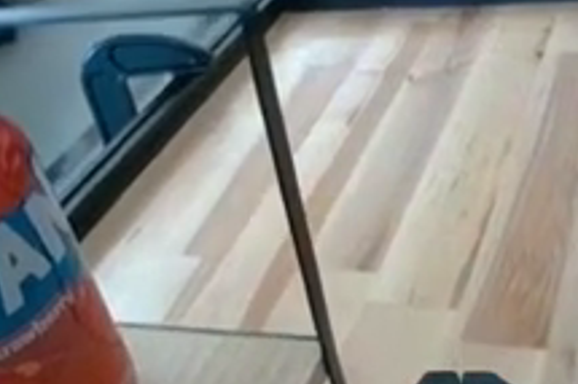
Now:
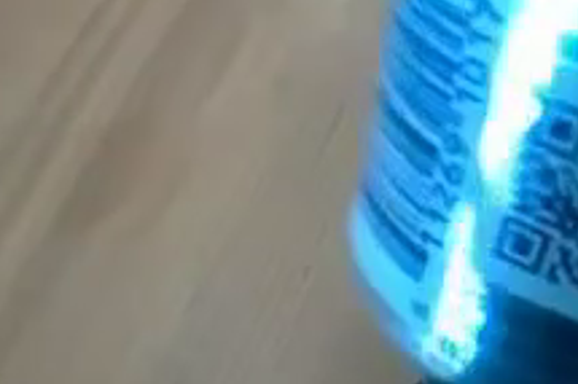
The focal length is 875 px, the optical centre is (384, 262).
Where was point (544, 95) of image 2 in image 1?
out of view
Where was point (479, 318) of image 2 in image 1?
out of view
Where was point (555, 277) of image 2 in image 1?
out of view
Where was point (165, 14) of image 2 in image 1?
out of view
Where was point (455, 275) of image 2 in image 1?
out of view
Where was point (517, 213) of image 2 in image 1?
out of view
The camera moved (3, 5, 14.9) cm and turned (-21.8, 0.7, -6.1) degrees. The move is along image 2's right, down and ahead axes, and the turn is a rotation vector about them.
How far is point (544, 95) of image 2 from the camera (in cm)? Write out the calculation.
Same point in image 1: out of view, so can't triangulate
Depth ~ 7.0 cm
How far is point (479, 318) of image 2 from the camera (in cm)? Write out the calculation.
Same point in image 1: out of view, so can't triangulate
Depth ~ 8.1 cm
